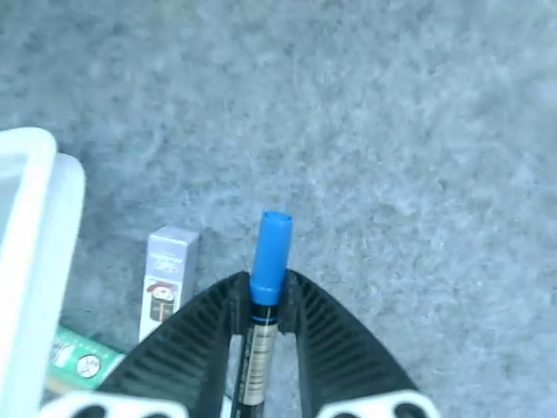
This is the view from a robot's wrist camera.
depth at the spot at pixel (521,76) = 142 millimeters
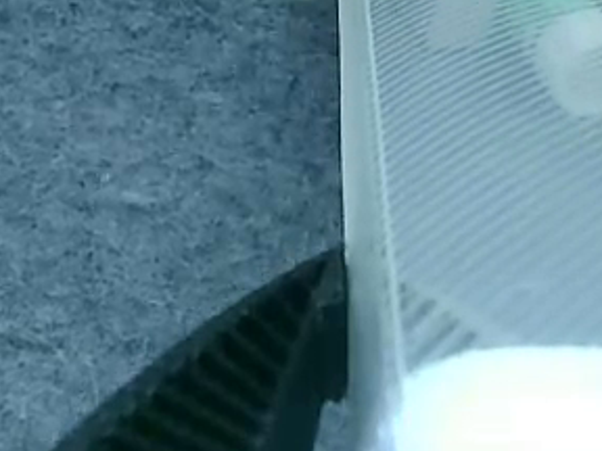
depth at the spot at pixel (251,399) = 107 millimeters
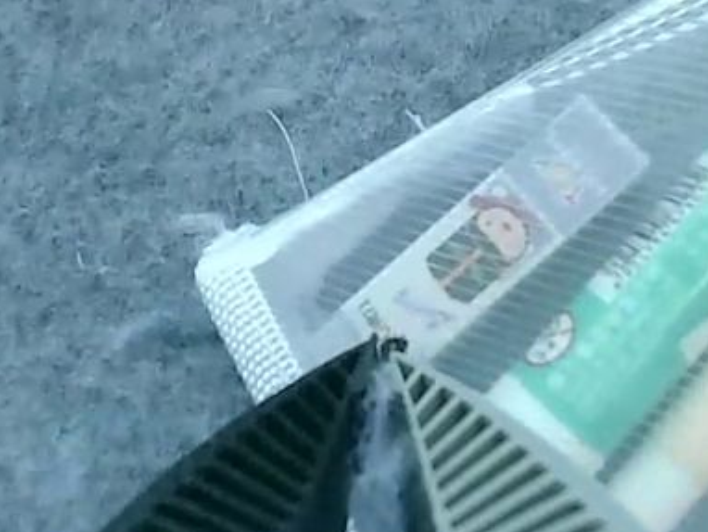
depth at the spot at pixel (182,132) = 169 millimeters
